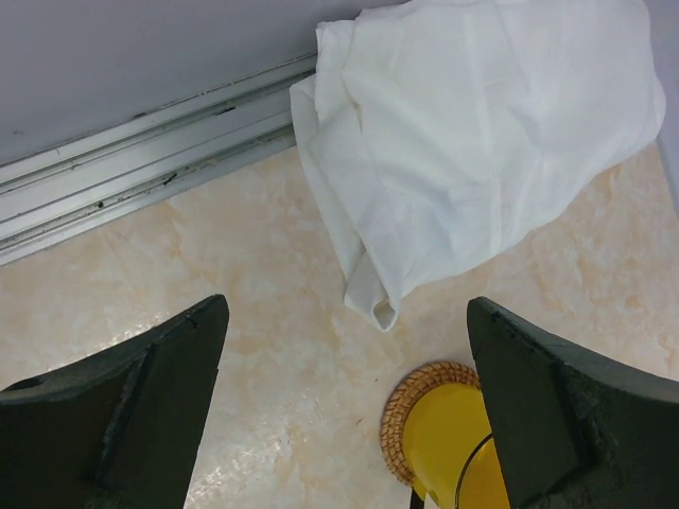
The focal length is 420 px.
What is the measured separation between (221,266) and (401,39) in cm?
19.8

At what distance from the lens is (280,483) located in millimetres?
304

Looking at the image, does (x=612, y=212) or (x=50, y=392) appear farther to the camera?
(x=612, y=212)

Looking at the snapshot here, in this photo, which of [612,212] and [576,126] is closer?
[576,126]

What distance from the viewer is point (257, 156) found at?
294 millimetres

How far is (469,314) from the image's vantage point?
148 mm

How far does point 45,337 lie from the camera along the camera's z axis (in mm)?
255

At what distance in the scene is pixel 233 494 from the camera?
29.4 centimetres

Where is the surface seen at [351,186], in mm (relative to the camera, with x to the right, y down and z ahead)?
(5, -47, 282)

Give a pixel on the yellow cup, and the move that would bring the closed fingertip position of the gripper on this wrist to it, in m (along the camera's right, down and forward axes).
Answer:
(451, 439), offset (0.069, 0.101, 0.119)

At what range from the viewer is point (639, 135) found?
13.71 inches

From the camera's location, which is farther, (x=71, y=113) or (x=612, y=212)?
(x=612, y=212)

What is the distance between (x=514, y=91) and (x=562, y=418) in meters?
0.29

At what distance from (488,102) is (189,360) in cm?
28.2

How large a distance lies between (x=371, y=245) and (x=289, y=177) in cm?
8.1

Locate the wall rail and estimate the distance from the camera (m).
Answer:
[128,148], 0.277 m

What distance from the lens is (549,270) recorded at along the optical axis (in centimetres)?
37.4

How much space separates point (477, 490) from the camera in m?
0.24

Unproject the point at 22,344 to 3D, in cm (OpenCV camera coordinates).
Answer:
(-19.8, 5.5, 25.1)
